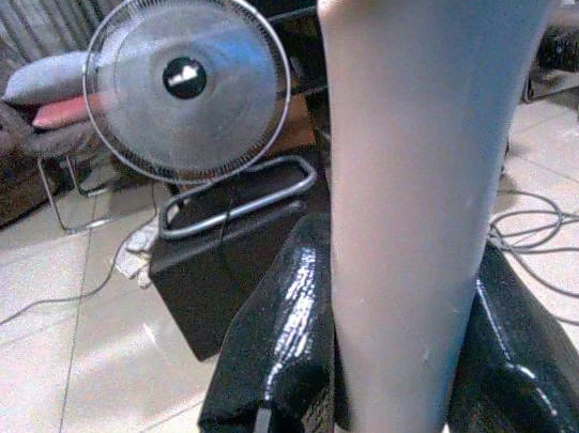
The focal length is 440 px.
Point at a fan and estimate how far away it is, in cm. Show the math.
Pixel: (186, 74)
Endpoints: (96, 128), (278, 40)
Apparent span = √((278 − 96)² + (128 − 40)²) = 202 px
True span ≈ 42.2 cm
Depth = focal length × true span / apparent span = 440 × 42.2 / 202 = 91.9 cm
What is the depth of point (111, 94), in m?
0.874
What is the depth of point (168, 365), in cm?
101.8
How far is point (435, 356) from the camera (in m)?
0.062
